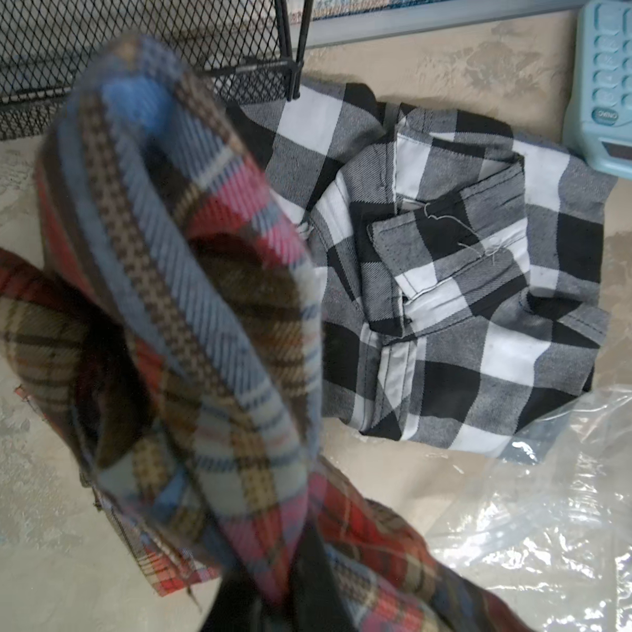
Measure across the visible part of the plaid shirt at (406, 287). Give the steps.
True span ≈ 22.2 cm
Edges: (382, 436), (436, 111)
Span in pixels = √((436 - 382)² + (436 - 111)²) = 329 px
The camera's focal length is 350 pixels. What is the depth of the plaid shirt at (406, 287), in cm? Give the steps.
Distance = focal length · true span / span in pixels = 350 · 22.2 / 329 = 23.6 cm
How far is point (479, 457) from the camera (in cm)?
27.7
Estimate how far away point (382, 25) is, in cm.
28.4
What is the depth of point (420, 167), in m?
0.253
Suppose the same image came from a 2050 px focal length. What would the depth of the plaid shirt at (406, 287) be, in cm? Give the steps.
Distance = focal length · true span / span in pixels = 2050 · 22.2 / 329 = 138.3 cm
